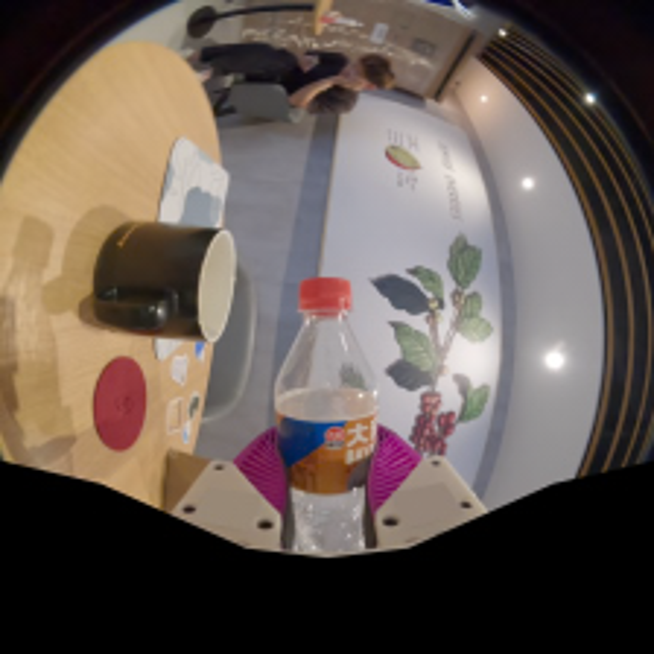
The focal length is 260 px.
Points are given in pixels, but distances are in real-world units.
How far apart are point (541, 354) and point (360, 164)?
165.3 centimetres

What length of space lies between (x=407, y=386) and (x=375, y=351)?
252mm

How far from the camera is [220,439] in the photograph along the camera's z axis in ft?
3.70

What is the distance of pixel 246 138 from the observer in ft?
4.26

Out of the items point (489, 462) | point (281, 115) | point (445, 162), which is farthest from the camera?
point (445, 162)

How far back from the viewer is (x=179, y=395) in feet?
1.22

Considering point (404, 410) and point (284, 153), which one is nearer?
point (404, 410)

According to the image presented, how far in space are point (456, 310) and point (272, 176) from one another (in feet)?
4.29

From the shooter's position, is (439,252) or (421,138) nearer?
(439,252)

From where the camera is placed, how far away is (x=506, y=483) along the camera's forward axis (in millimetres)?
1142

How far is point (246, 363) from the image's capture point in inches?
40.43

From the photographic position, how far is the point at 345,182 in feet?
4.26

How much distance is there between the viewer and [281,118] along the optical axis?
115.3 centimetres

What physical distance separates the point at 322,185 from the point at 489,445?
1.92m

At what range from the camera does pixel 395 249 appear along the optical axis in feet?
4.24

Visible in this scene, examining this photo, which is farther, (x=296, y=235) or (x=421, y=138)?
(x=421, y=138)

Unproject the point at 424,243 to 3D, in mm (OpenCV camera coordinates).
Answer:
(552, -466, 1324)

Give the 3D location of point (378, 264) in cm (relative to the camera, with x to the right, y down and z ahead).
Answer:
(26.0, -31.6, 126.6)

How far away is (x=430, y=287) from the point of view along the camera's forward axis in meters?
1.30

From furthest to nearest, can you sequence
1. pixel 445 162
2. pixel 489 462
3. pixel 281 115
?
pixel 445 162
pixel 489 462
pixel 281 115

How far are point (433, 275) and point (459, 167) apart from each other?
1.05m

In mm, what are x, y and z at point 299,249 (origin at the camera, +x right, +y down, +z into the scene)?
(-142, -386, 1249)

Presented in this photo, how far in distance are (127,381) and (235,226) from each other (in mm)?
1207
